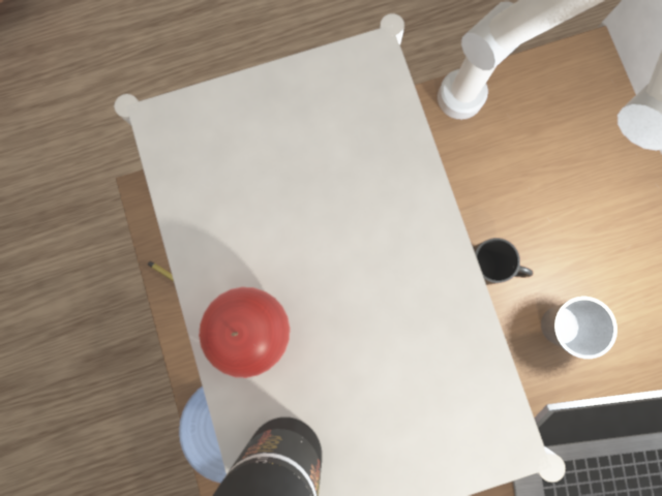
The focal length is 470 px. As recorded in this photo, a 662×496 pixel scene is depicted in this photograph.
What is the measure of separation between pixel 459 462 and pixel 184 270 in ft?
0.892

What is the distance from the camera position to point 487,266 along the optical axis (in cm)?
81.1

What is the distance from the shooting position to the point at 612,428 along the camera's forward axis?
69.9 centimetres

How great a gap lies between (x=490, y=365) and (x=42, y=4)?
184.3 centimetres

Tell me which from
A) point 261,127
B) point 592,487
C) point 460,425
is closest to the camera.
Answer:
point 460,425

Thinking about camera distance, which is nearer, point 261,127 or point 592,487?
point 261,127

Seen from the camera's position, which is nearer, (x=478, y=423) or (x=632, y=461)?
(x=478, y=423)

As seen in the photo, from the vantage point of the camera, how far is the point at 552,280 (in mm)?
810

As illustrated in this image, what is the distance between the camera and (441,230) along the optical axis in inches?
15.74

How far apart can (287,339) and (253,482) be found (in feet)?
0.402

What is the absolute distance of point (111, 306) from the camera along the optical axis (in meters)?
1.439

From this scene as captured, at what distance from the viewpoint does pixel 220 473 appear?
757 millimetres

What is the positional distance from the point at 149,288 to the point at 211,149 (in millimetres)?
483

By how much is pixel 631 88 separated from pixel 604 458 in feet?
2.096

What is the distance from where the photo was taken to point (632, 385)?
0.785 m

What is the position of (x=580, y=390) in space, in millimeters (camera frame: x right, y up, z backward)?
(414, -236, -786)

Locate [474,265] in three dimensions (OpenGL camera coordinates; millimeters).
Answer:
(119, -14, -396)

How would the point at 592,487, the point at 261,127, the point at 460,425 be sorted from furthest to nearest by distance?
the point at 592,487 → the point at 261,127 → the point at 460,425

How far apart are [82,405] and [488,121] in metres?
1.349

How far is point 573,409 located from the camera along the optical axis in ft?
1.953

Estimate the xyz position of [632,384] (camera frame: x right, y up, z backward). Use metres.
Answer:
(0.499, -0.227, -0.786)

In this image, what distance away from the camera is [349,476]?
1.231ft
